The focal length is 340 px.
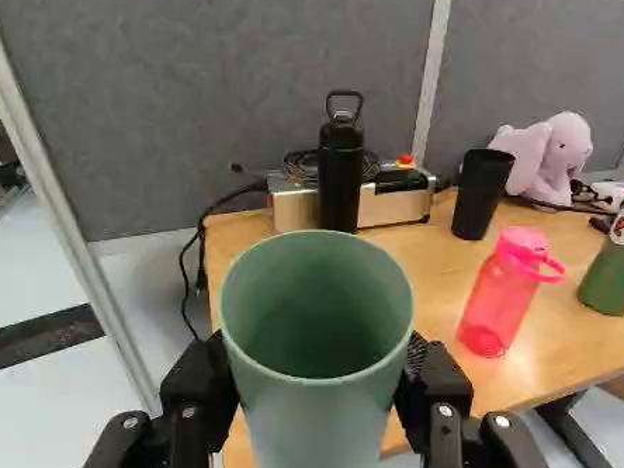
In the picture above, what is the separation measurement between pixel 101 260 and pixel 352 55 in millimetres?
772

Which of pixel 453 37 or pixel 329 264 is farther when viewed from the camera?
pixel 453 37

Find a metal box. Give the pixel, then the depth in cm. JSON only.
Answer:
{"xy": [394, 200], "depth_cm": 71.1}

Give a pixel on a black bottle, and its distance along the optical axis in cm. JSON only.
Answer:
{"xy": [342, 174], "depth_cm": 54.8}

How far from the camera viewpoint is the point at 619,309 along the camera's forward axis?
486mm

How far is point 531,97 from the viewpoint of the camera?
94.6 centimetres

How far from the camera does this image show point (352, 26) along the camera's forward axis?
742 millimetres

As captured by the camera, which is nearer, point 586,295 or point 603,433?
point 586,295

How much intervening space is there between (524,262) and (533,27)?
2.590ft

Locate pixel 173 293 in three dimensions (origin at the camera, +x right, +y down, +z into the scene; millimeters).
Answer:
(-374, 162, 902)

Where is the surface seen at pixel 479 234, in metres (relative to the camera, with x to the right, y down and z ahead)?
(0.345, 0.002, 0.684)

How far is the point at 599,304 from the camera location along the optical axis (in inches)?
19.59

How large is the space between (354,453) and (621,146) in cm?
152.3

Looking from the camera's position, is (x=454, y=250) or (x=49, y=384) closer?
(x=454, y=250)

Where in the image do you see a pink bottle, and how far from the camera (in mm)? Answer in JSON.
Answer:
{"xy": [506, 298], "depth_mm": 383}

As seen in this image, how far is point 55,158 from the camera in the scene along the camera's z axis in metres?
0.691

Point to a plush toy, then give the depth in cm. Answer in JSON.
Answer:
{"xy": [548, 155], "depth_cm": 76.2}

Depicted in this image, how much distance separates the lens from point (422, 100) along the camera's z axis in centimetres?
85.6

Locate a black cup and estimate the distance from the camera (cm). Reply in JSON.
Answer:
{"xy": [482, 191], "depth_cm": 63.6}

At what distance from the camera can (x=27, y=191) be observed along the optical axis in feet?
8.605

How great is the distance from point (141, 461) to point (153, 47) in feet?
2.422

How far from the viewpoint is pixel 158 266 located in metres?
0.854
